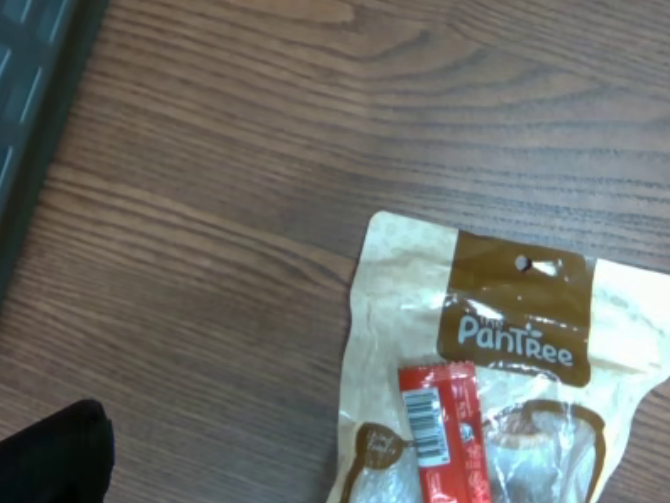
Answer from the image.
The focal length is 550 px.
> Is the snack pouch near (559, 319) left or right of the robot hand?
right
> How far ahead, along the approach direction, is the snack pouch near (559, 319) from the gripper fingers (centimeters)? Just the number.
14.4
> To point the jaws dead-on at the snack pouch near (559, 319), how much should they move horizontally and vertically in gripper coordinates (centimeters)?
right: 7.7, down: 7.5
